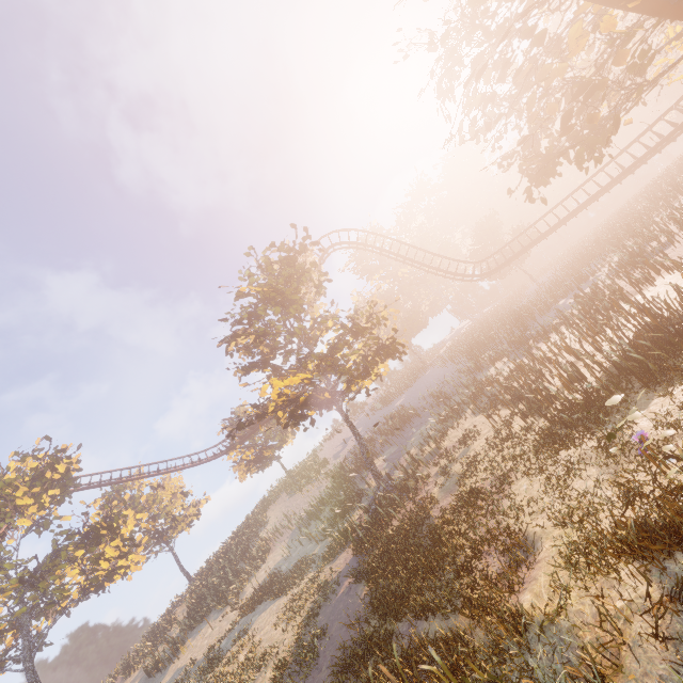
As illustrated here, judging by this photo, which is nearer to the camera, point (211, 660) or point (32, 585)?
point (211, 660)

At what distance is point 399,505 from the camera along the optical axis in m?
17.3

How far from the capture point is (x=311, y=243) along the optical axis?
2027 cm

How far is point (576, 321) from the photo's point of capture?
2061 cm

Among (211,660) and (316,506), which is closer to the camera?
(211,660)

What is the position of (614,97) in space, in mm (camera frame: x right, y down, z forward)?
(13623, -12184, 17062)

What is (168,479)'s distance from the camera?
131ft

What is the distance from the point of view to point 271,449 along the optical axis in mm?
39750

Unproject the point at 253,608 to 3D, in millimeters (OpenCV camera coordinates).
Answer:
(-5462, 16586, 21188)

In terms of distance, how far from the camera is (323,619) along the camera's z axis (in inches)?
490

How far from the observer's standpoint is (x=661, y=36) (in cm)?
5572

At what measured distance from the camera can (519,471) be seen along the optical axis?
38.0ft

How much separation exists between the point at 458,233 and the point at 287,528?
50721 millimetres

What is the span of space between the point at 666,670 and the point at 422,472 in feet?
49.5

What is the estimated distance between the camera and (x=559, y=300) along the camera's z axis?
28922 mm

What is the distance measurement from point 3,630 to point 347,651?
2964cm

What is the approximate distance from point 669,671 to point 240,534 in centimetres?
4278

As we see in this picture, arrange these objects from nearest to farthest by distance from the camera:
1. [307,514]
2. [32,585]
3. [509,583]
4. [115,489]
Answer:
[509,583] < [32,585] < [307,514] < [115,489]

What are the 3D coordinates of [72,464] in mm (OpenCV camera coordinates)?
(-22229, 10168, 28172)

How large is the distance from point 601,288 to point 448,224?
50.0 m

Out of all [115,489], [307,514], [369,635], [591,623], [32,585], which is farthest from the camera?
[115,489]

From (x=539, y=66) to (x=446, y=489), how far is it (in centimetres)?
1842

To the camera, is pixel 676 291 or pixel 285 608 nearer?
pixel 676 291
